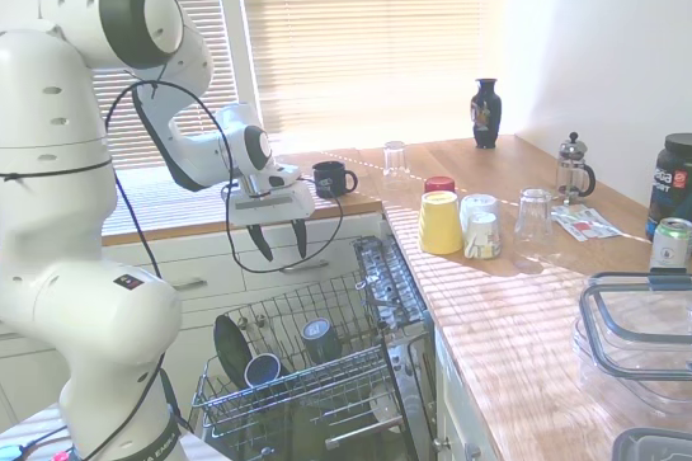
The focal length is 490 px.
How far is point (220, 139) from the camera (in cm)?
90.7
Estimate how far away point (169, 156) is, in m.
0.87
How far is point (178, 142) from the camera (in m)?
0.86
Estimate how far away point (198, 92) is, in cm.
74.5
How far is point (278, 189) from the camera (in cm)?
102.8
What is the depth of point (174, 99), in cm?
74.0
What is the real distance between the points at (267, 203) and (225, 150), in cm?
18.8
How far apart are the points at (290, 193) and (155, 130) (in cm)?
29.7
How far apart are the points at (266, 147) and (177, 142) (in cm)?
16.3
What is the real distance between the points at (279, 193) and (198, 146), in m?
0.19
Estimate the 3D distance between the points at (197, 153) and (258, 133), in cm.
11.4
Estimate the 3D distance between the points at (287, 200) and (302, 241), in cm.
10.9
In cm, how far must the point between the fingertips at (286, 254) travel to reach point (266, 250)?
4.6
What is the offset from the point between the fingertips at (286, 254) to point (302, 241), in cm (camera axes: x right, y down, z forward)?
4.3, -3.0, -2.6
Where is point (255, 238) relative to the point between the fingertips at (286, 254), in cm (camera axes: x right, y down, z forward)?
-6.5, -3.8, -1.5
